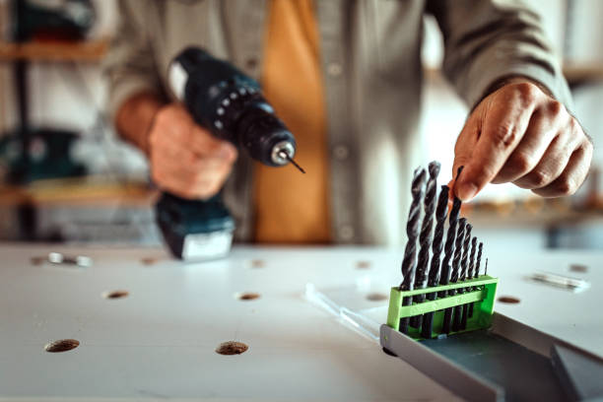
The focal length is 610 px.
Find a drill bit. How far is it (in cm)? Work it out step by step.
Pixel: (426, 237)
Endpoints: (416, 326), (434, 161)
Apparent span = √((434 - 416)² + (326 - 161)²) = 166 px
Real span ≈ 11.2 cm
Depth = focal length · real span / apparent span = 610 · 11.2 / 166 = 41.2 cm
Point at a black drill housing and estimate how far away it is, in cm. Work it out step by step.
Pixel: (231, 105)
Endpoints: (179, 54), (283, 164)
Apparent span = √((283 - 179)² + (164 - 54)²) = 151 px
Real span ≈ 13.9 cm
Depth = focal length · real span / apparent span = 610 · 13.9 / 151 = 56.2 cm
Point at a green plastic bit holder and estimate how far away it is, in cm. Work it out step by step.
Pixel: (442, 303)
Endpoints: (387, 314), (495, 298)
Apparent span = √((495 - 387)² + (314 - 298)²) = 109 px
Real span ≈ 7.6 cm
Depth = focal length · real span / apparent span = 610 · 7.6 / 109 = 42.5 cm
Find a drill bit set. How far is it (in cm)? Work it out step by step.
Pixel: (438, 280)
Endpoints: (433, 162), (444, 333)
Apparent span = √((444 - 433)² + (333 - 162)²) = 171 px
Real span ≈ 11.8 cm
Depth = focal length · real span / apparent span = 610 · 11.8 / 171 = 42.1 cm
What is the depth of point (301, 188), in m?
0.80
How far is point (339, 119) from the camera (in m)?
0.78
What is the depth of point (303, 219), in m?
0.81
